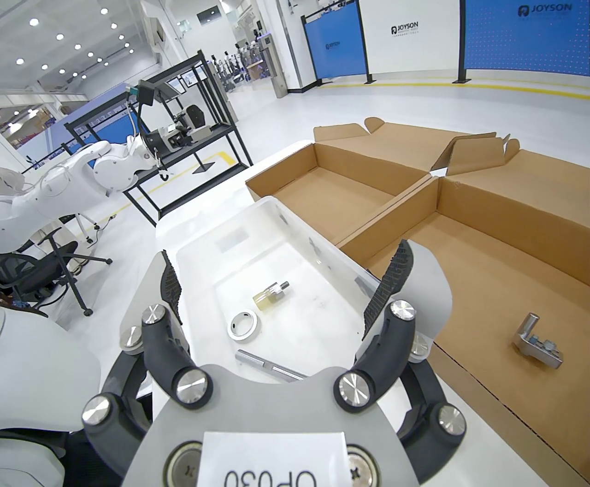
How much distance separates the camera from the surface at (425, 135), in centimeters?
47.7 centimeters from the camera.
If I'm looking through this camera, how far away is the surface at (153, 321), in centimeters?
The surface at (153, 321) sits about 7.6 centimeters away.
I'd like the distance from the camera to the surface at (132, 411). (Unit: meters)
0.064 meters.
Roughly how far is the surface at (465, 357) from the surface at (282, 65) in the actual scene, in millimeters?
Somewhere around 4966 millimeters.
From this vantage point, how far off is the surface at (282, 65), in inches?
I'd estimate 158.1 inches.
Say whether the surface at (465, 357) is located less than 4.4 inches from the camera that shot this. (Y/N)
N
